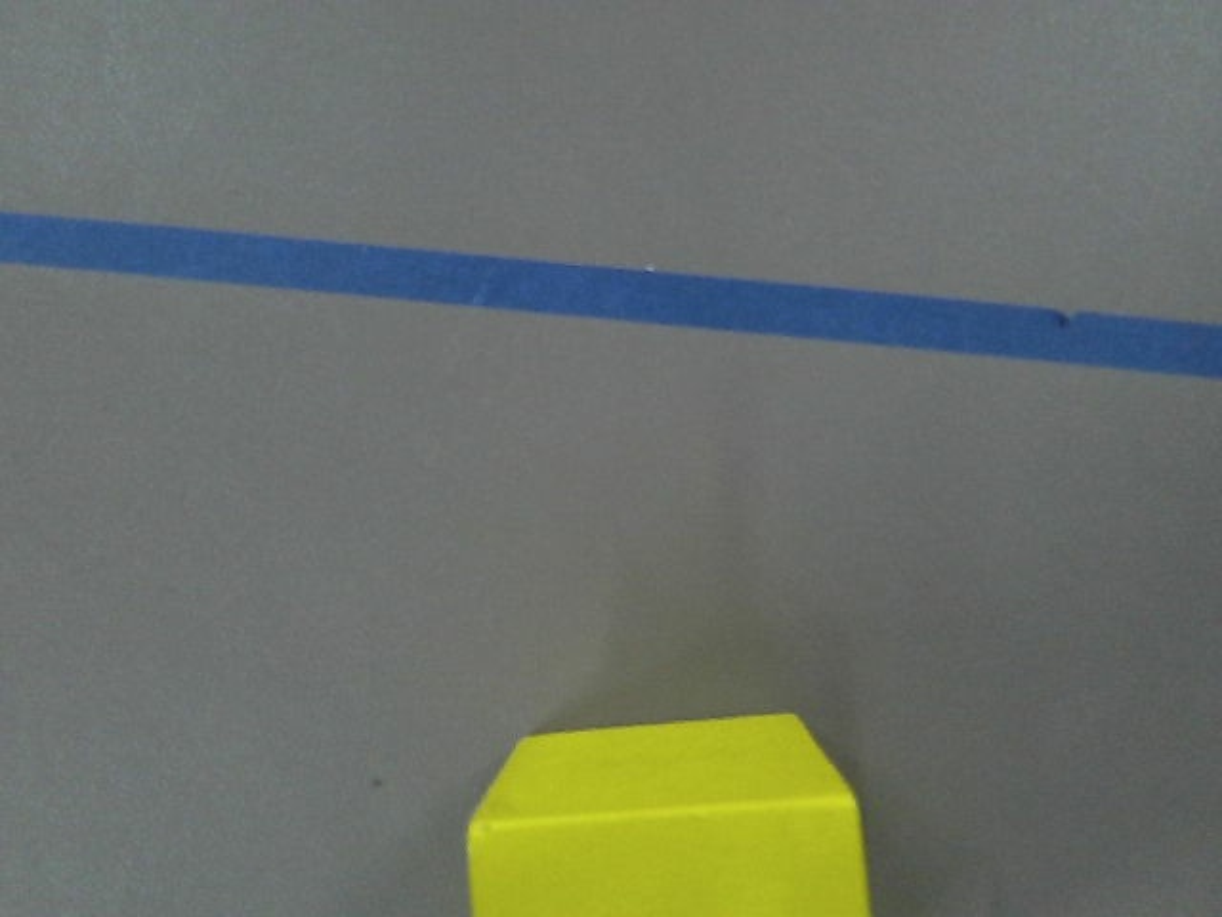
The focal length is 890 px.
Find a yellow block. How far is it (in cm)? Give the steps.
Position in the image: (701, 816)
Edges: (476, 815), (858, 815)
Span in the image = 858 - 476 = 382 px
Actual span ≈ 5.0 cm
Distance from the camera = focal length · actual span / span in the image = 890 · 5.0 / 382 = 11.6 cm
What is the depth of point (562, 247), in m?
0.168
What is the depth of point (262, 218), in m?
0.171
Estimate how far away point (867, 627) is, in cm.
16.2
